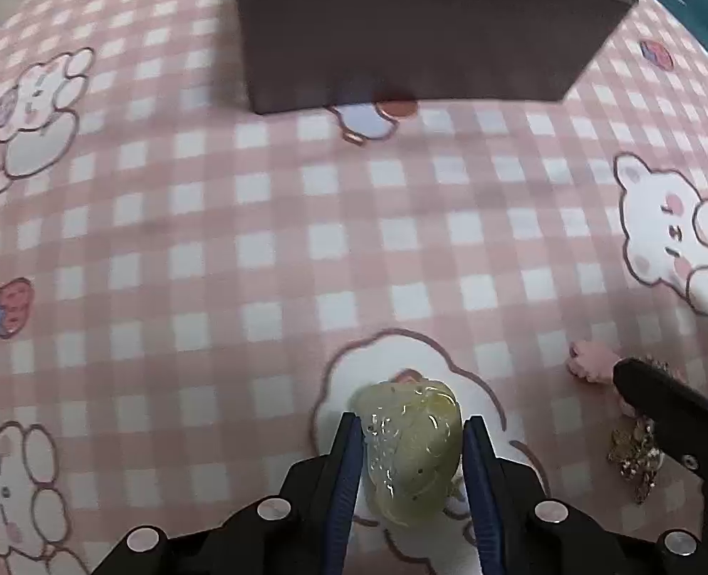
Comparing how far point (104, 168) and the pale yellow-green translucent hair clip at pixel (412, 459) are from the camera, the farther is point (104, 168).
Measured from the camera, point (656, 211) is 16.2 centimeters away.
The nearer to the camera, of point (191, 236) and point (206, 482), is point (206, 482).
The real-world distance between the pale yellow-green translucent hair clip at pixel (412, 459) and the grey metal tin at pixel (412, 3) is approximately 13.7 centimeters.
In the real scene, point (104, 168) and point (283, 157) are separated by 7.3 centimeters, point to point.
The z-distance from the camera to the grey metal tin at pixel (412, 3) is 11.6 centimeters.
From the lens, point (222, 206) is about 14.7 centimeters away.
